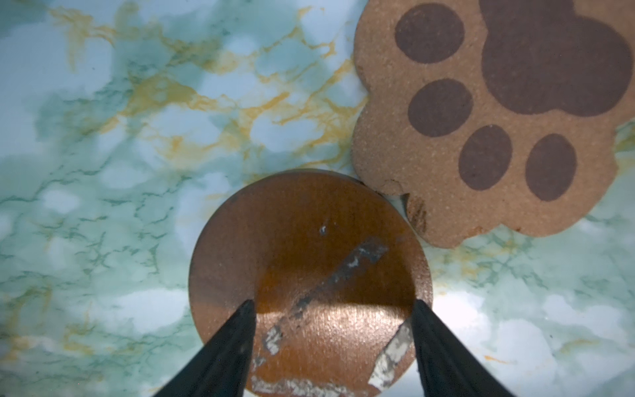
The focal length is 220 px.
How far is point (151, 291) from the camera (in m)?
0.117
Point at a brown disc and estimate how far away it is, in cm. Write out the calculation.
Location: (309, 261)
Edges: (189, 283), (431, 283)
Size in pixels = 431 − 189 = 242 px
Real size ≈ 10.8 cm
Depth = focal length × real size ÷ size in pixels = 220 × 10.8 ÷ 242 = 9.8 cm
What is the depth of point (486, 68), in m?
0.086
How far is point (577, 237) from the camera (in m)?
0.102
